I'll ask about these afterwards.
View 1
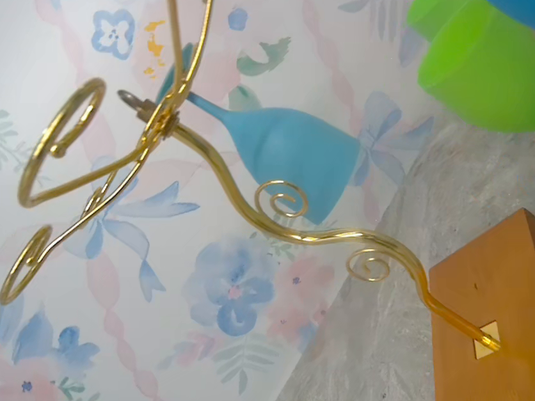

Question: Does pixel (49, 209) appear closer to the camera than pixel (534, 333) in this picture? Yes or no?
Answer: No.

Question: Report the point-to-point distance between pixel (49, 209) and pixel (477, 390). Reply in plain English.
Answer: About 58.2 cm, straight-line.

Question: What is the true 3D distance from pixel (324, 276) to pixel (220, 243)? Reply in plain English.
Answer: Estimated: 17.5 cm.

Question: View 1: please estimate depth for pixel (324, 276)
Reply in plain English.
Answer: Looks like 69.9 cm.

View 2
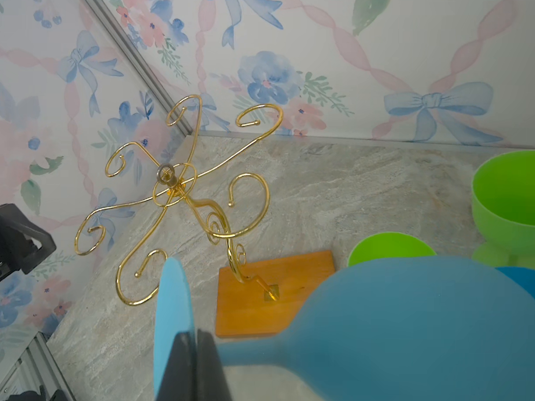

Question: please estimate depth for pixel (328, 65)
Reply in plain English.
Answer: It's roughly 59.1 cm from the lens.

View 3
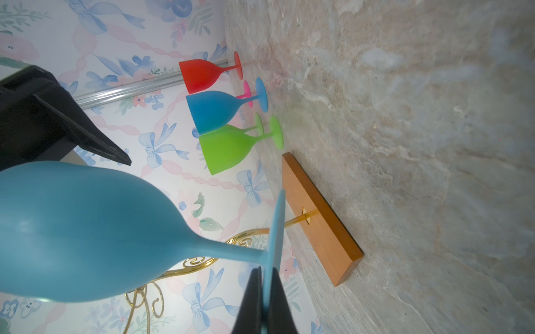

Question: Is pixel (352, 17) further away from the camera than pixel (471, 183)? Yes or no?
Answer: Yes.

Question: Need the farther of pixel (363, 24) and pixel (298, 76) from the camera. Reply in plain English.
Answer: I think pixel (298, 76).

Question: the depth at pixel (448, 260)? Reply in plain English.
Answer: 14.1 cm from the camera.

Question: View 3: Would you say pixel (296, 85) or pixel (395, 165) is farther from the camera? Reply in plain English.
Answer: Pixel (296, 85) lies farther out.

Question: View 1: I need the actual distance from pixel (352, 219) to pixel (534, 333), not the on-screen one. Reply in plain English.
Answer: They're about 40.0 cm apart.

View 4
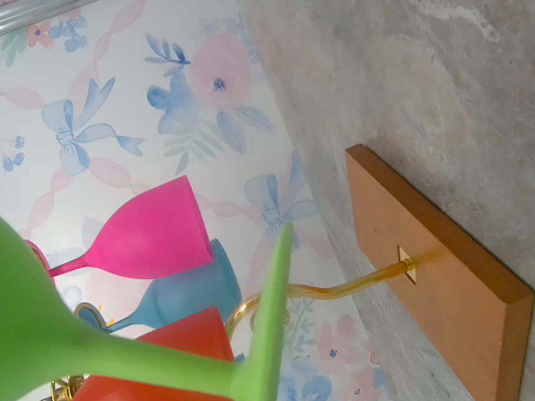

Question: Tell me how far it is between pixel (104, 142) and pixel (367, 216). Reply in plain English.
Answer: Somewhere around 53.7 cm.

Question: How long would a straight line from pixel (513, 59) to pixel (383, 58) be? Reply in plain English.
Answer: ~13.1 cm

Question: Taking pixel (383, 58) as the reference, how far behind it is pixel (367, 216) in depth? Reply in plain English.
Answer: Roughly 9.6 cm farther from the camera.

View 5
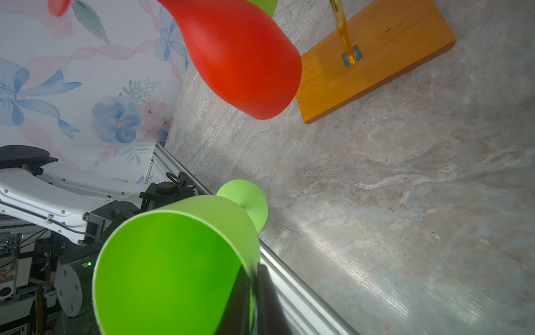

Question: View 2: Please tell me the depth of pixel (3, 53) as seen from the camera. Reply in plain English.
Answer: Somewhere near 52.5 cm.

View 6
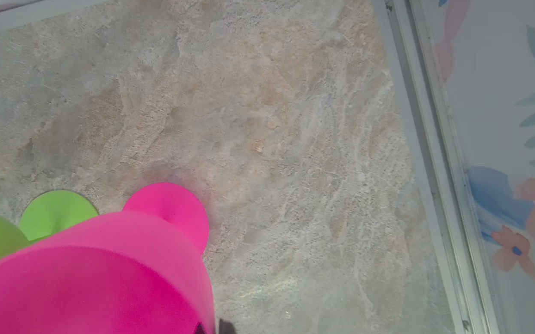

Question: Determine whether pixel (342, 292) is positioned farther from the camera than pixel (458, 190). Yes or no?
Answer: No.

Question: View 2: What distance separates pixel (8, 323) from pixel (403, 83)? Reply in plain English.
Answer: Estimated: 100.8 cm.

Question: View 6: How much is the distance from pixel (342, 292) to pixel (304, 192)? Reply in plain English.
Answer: I get 9.0 cm.

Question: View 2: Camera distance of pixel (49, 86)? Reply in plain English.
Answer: Close to 61.7 cm.

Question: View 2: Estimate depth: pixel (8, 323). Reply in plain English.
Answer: 64.1 cm.

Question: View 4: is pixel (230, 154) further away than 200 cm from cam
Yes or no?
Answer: No.

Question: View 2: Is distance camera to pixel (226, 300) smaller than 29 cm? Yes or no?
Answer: No.

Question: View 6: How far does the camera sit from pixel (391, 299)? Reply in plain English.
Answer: Close to 28.1 cm.

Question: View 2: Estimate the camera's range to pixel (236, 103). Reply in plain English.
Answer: The camera is 78.8 cm from pixel (236, 103).

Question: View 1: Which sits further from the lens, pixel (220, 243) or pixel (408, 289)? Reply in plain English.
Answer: Pixel (220, 243), it's more distant.

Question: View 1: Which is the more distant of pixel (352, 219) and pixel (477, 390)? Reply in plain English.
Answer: Pixel (352, 219) sits farther back.

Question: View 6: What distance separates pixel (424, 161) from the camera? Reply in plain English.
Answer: It's about 30.7 cm away.

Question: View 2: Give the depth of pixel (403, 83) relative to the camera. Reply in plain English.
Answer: Around 56.4 cm.

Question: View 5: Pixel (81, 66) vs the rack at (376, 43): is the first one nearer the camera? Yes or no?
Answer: No.

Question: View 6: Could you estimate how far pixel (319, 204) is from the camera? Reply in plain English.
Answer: About 27.0 cm from the camera.

